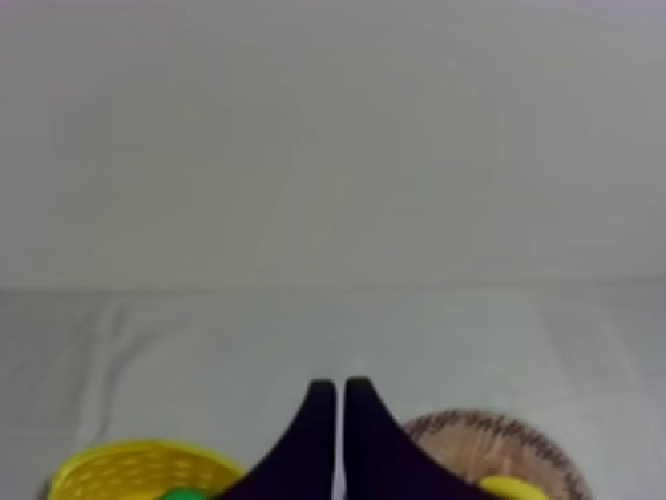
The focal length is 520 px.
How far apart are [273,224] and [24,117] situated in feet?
1.143

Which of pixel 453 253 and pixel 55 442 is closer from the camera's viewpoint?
pixel 55 442

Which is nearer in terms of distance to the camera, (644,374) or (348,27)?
(348,27)

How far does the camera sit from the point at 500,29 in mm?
526

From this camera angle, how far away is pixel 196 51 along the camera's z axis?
508 mm

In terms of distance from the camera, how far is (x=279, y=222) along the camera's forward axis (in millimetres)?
665

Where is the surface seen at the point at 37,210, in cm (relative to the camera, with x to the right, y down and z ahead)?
(-39.2, -5.3, 60.2)

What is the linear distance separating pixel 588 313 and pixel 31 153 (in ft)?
2.797

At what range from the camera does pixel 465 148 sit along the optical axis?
62.5 centimetres

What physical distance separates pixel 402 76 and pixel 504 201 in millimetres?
245

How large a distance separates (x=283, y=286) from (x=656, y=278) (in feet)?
2.262

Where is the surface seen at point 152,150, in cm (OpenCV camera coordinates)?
(-21.3, -11.8, 57.5)

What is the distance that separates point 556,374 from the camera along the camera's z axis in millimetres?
681

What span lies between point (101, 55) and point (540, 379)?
70.0 cm

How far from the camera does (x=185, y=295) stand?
28.63 inches

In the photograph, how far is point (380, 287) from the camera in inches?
30.31

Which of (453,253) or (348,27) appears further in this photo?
(453,253)

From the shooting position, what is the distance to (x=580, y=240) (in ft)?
2.480

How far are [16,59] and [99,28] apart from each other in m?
0.111

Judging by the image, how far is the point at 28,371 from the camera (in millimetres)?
582

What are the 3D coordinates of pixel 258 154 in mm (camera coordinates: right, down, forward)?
(-88, -112, 598)
